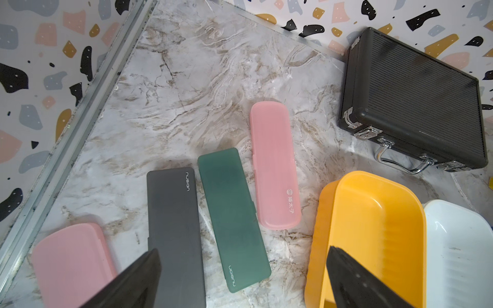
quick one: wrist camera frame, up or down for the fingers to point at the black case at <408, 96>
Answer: up
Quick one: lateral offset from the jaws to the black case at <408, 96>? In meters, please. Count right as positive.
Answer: 0.320
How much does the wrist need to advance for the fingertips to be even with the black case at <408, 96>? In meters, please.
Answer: 0.289
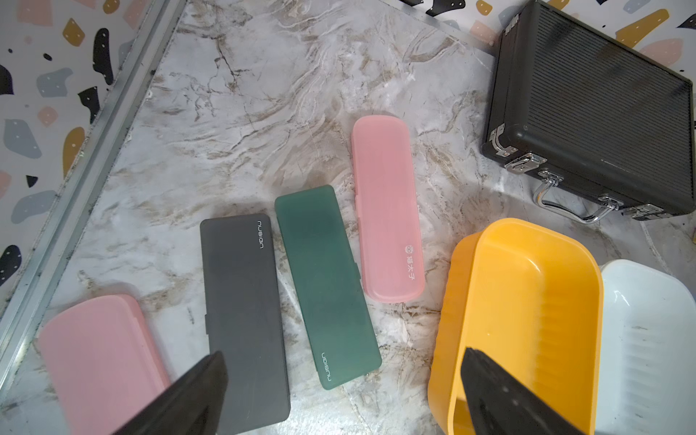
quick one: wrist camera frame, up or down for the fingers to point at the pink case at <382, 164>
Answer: up
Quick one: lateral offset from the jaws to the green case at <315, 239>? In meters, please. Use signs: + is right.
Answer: -0.031
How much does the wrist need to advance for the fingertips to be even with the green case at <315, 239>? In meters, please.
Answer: 0.172
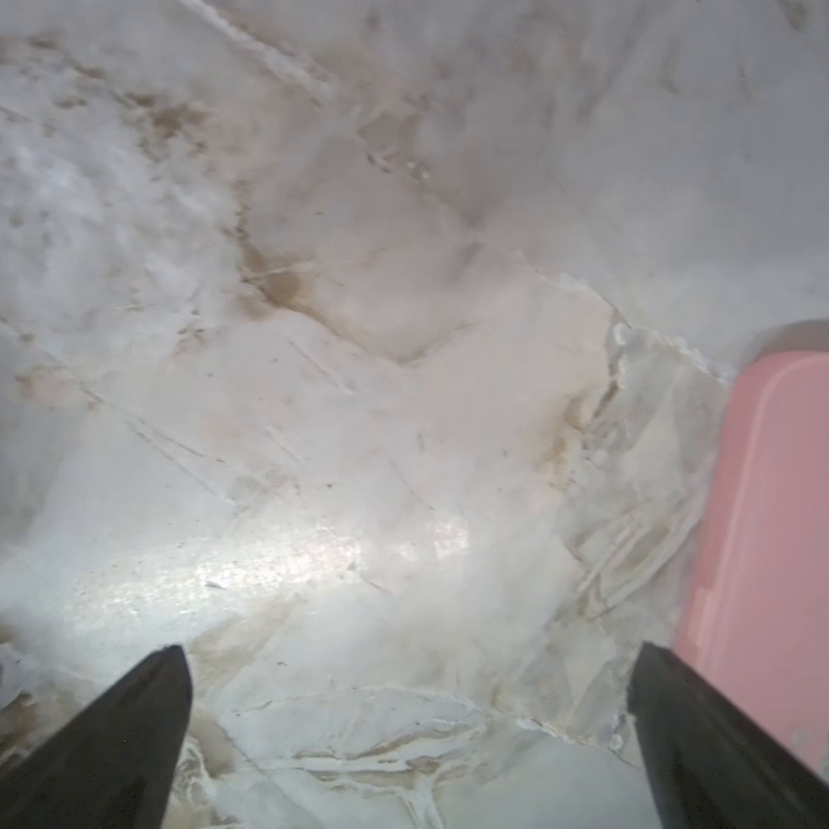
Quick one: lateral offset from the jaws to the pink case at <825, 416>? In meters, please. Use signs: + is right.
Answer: 0.161
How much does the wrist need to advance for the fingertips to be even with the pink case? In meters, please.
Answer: 0.103
